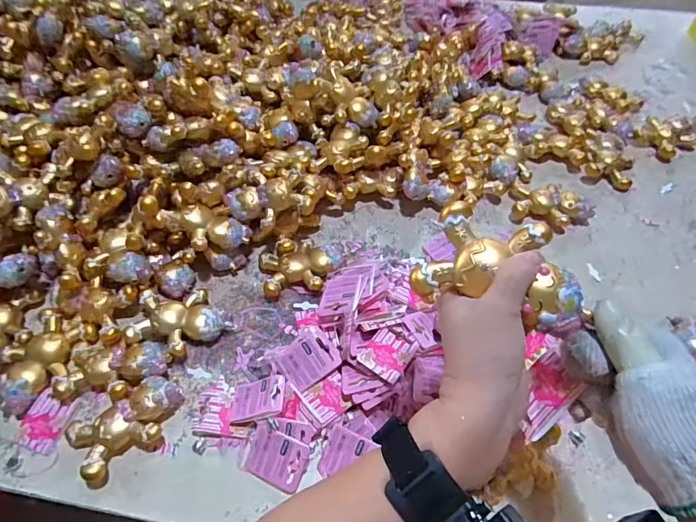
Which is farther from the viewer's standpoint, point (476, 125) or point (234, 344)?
point (476, 125)

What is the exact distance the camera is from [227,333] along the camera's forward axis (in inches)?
20.30

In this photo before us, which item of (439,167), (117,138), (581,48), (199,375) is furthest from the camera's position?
(581,48)

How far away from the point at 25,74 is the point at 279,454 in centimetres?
71.0

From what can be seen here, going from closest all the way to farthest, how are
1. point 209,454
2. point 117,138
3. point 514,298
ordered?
point 514,298 → point 209,454 → point 117,138

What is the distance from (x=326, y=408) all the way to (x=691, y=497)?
30.2cm

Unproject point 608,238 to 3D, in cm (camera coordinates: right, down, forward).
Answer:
(37.2, -3.3, 60.4)

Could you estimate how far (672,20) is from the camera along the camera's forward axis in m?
0.919

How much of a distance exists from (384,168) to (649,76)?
0.609 m

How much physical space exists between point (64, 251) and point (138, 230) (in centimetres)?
8.9

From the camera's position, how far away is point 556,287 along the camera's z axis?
0.272 m

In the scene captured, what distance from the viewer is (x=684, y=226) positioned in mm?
618

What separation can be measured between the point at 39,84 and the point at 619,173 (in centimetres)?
92.4

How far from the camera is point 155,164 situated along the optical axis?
0.565 meters

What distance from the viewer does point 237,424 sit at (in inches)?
17.61

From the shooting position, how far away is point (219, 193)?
0.548 metres

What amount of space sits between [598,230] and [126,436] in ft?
2.147

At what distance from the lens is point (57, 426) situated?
0.448m

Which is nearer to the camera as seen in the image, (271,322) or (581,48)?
(271,322)

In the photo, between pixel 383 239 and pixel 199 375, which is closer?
pixel 199 375

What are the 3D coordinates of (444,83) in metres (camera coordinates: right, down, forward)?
(0.158, -0.291, 0.696)

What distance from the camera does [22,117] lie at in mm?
598

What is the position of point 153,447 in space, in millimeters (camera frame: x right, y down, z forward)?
(-205, 197, 447)
